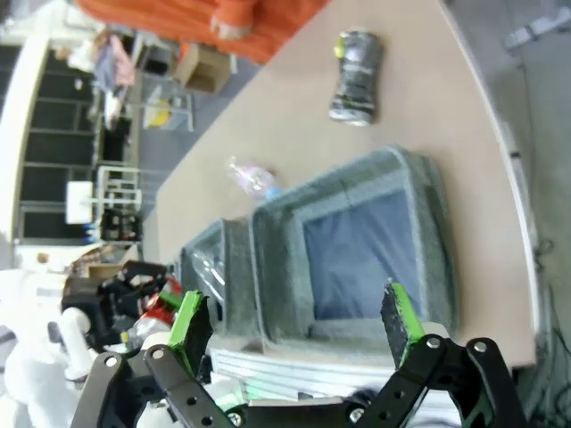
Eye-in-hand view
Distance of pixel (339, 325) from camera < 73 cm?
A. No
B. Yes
B
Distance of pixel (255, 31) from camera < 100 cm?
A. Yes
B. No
A
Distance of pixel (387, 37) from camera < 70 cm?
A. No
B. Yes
B
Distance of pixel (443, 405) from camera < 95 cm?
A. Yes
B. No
A
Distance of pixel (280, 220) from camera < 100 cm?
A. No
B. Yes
B
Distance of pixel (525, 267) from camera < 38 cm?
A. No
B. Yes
B
